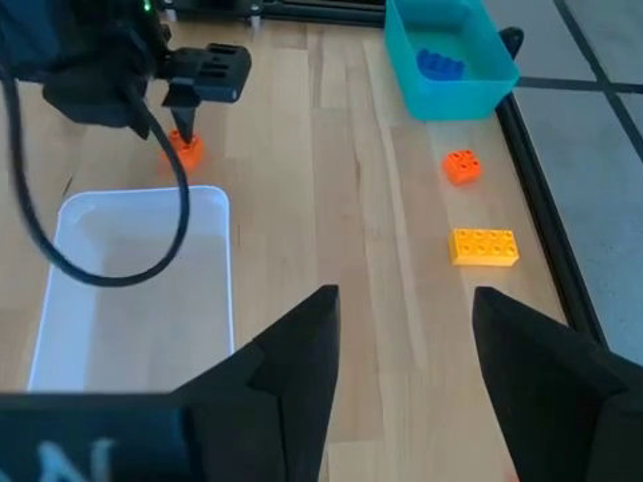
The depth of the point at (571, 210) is 58 inches.
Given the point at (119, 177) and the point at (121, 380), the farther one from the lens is the point at (119, 177).
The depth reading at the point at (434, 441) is 14 inches.
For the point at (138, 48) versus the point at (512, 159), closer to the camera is the point at (138, 48).
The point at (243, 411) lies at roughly 2 inches from the camera.
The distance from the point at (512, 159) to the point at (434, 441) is 13 inches.
